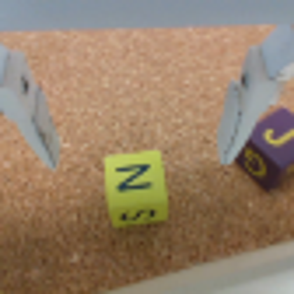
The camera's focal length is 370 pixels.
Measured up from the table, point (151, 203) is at three centimetres.
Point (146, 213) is two centimetres above the table.
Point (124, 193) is three centimetres above the table.
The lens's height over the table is twenty-three centimetres.
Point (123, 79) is zero centimetres above the table.
